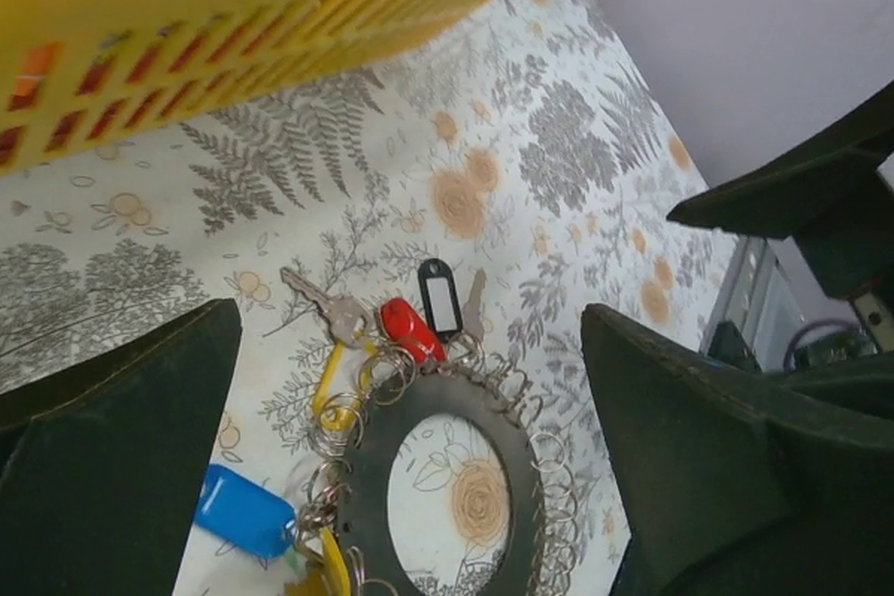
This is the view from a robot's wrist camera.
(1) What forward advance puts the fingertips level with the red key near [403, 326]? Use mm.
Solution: 78 mm
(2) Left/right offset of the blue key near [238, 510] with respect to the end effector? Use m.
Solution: left: 0.066 m
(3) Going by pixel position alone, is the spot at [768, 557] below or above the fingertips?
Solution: below
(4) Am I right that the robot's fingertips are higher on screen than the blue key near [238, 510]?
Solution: yes
